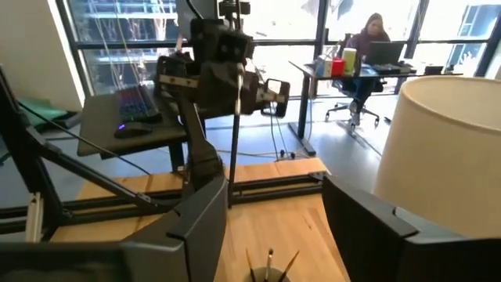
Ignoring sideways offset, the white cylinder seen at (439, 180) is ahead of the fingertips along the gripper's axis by 10.3 cm.
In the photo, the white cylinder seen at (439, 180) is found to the right of the gripper.
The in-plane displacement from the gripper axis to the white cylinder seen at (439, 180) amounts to 15.4 cm right and 5.7 cm down.
